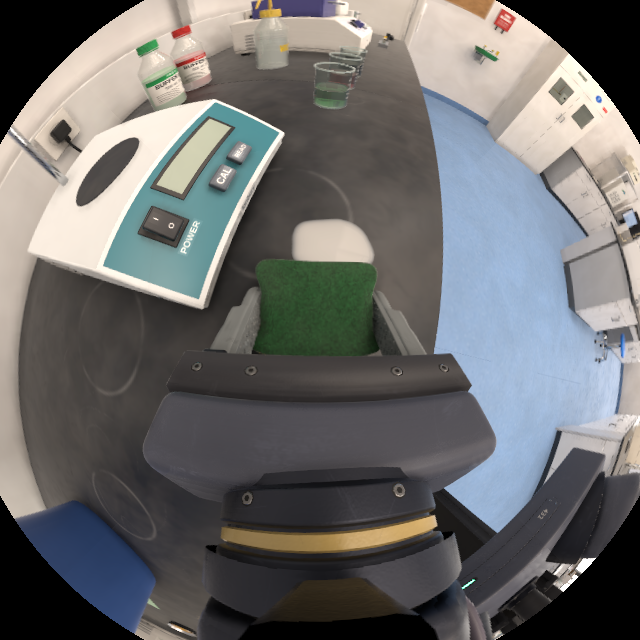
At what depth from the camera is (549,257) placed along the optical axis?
1253 millimetres

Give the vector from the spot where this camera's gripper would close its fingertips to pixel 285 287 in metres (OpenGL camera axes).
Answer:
(-0.020, 0.006, 0.021)

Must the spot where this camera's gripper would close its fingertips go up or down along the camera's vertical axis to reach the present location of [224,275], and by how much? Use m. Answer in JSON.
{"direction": "up", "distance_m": 0.023}

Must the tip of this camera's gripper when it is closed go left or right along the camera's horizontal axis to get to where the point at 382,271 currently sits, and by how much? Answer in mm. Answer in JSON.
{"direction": "right", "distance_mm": 57}

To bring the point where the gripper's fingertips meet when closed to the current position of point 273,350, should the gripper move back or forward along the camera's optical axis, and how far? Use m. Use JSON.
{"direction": "back", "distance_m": 0.028}

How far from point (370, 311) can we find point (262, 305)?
73mm

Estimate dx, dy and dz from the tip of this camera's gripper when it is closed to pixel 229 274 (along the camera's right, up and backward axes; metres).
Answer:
(-0.074, 0.024, -0.010)

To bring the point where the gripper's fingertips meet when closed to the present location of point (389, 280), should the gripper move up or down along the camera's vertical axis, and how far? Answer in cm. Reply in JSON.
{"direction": "up", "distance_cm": 1.9}

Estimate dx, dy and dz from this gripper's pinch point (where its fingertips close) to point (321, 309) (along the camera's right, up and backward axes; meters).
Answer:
(0.004, -0.008, 0.023)

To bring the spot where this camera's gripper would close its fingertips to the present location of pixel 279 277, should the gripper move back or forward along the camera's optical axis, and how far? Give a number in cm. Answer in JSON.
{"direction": "back", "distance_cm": 2.0}

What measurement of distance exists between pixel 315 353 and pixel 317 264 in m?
0.059

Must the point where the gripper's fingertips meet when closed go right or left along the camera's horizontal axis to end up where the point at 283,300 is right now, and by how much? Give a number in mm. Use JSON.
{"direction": "left", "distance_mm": 21}

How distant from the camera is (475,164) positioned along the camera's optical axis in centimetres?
131.4

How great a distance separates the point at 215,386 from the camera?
63mm

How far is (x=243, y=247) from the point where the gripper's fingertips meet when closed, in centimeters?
8.1

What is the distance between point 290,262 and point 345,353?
0.232ft

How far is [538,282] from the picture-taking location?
117.9cm

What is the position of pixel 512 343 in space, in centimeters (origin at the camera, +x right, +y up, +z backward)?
(129.2, -15.8, -107.2)

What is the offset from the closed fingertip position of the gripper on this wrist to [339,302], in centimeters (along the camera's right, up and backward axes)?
(1.6, -0.4, 2.1)

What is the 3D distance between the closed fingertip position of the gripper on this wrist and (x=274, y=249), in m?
0.060
